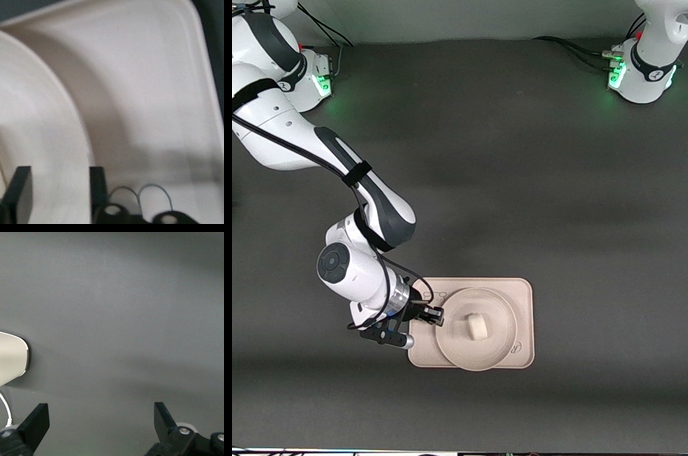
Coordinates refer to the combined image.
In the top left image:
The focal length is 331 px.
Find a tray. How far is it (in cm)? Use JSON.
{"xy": [149, 65], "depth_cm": 19.6}
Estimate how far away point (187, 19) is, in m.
0.183
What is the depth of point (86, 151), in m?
0.219
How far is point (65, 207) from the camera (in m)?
0.229
